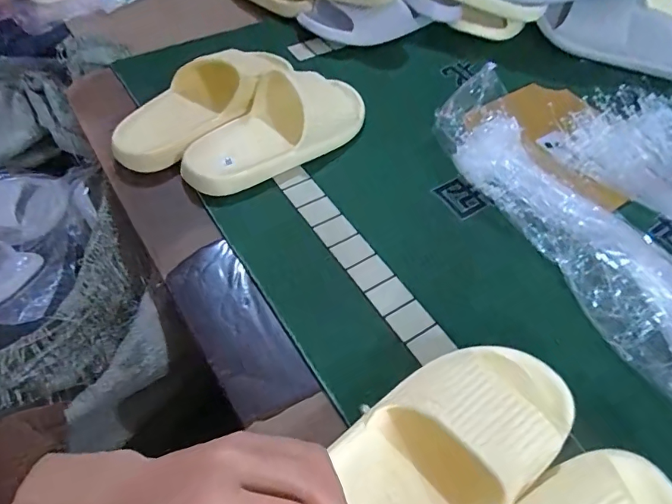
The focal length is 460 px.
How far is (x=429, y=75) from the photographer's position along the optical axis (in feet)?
2.33

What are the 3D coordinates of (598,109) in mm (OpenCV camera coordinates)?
(333, -182, 606)

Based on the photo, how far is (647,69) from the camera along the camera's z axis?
724mm

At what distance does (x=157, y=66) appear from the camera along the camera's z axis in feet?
2.35

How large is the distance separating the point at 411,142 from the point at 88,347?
1.739 feet

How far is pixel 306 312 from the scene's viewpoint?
441mm

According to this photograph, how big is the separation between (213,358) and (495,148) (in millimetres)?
382

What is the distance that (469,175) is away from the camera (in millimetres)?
534

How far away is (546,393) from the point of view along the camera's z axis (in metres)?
0.38

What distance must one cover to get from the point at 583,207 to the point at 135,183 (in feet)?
1.64

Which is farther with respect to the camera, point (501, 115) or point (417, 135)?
point (417, 135)

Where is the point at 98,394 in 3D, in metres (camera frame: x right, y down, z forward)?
(-0.231, 0.139, 0.434)

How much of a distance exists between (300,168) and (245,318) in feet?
0.68

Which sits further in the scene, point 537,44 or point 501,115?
point 537,44

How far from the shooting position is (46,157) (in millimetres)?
746

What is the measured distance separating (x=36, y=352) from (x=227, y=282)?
20.6 cm

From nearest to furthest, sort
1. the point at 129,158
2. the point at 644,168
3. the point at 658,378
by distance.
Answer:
the point at 658,378
the point at 129,158
the point at 644,168

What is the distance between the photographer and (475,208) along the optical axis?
539 mm

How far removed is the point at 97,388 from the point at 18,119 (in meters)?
0.54

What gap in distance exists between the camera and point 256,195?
0.50 metres

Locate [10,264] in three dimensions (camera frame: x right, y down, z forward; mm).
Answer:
(-392, 15, 530)

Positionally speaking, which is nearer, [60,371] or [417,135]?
[60,371]

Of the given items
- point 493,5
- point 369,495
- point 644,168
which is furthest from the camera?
point 493,5
